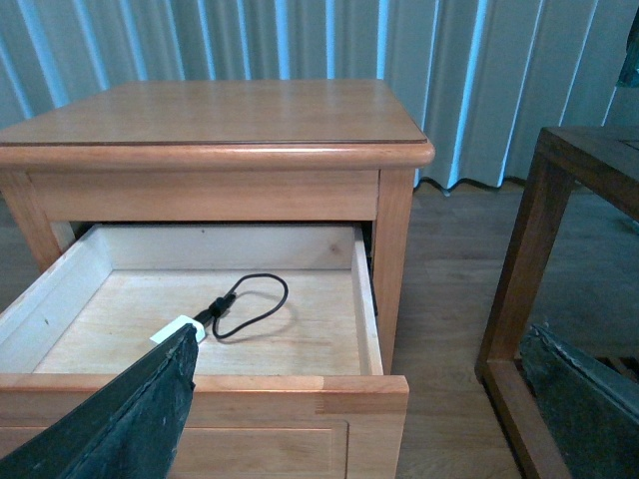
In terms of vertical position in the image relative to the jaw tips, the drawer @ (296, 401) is further down.
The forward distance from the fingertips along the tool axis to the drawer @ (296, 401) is 9.5 cm.
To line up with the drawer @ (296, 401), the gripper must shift left.
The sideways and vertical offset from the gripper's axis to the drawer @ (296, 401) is 2.4 cm left and 14.7 cm down.
